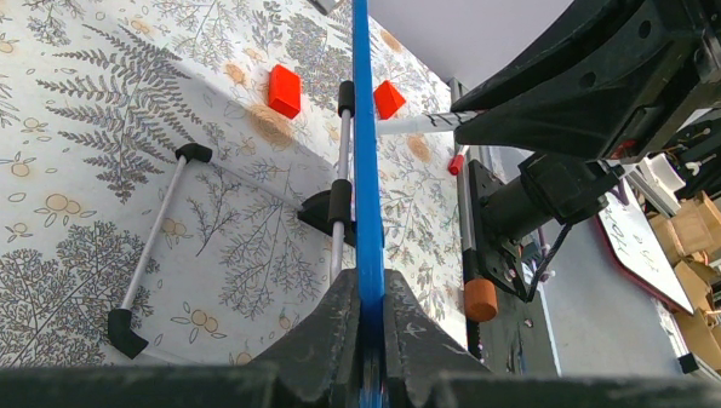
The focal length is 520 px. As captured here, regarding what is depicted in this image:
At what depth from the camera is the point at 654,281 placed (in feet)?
2.945

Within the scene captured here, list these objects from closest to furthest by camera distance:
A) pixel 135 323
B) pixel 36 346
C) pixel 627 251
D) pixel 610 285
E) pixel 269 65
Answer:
pixel 36 346 → pixel 135 323 → pixel 269 65 → pixel 610 285 → pixel 627 251

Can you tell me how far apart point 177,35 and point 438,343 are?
40.7 centimetres

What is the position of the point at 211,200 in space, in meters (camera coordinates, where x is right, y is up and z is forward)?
(-0.099, 0.002, 0.351)

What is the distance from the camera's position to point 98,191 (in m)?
0.298

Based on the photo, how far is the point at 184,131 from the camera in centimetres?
37.1

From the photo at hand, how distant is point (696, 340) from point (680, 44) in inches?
38.43

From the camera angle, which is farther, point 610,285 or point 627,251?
point 627,251

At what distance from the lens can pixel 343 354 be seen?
0.084m

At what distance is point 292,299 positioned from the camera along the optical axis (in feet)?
1.149

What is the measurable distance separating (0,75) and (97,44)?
7.7cm

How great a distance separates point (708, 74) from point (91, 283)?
0.295 meters

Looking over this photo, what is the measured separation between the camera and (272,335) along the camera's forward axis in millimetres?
321

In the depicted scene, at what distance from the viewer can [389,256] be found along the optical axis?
452mm

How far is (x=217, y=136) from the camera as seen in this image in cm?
39.1

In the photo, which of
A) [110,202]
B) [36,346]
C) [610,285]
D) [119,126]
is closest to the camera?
[36,346]

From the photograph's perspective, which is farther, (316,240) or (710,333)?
(710,333)

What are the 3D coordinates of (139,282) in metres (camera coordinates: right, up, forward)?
(-0.119, -0.043, 0.283)

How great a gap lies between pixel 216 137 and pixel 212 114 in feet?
0.075

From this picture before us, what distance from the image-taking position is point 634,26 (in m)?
0.213

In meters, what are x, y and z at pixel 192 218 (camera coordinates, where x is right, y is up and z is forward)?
(-0.106, -0.009, 0.331)

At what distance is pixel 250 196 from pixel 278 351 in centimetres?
30.0

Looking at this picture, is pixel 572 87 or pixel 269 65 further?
pixel 269 65
